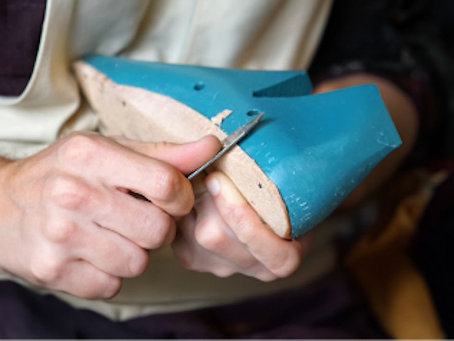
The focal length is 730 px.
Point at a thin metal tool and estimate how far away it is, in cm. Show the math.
Location: (230, 142)
Endpoints: (188, 179), (263, 112)
Span in pixels = sqrt((263 - 188)^2 + (179 - 112)^2) = 101 px
Physical span ≈ 5.9 cm
Distance = focal length * physical span / span in pixels = 730 * 5.9 / 101 = 42.6 cm
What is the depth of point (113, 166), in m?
0.424
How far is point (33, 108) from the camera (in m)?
0.569
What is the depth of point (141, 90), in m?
0.497
